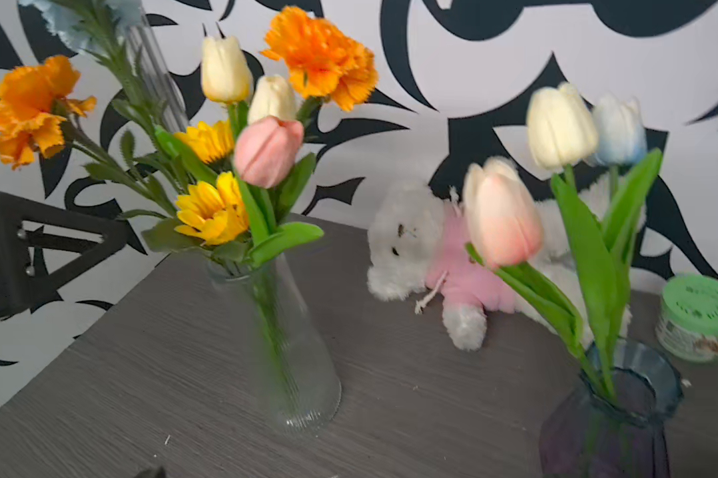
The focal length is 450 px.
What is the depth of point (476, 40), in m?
0.49
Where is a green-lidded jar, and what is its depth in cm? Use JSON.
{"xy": [701, 318], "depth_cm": 42.2}
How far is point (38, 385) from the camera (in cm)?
57.7
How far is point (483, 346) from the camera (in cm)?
49.7
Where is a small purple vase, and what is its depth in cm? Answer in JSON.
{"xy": [611, 421], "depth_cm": 28.8}
